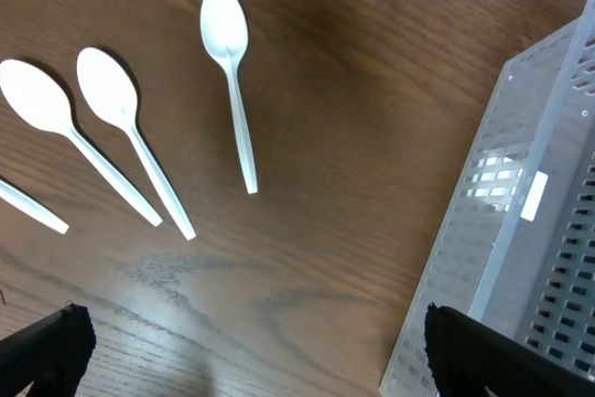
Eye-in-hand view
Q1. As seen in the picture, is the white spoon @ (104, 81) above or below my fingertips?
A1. Above

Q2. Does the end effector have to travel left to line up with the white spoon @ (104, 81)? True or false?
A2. True

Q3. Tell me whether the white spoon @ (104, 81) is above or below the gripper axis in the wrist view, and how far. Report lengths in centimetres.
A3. Up 3.2 cm

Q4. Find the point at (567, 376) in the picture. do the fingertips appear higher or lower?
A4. Higher

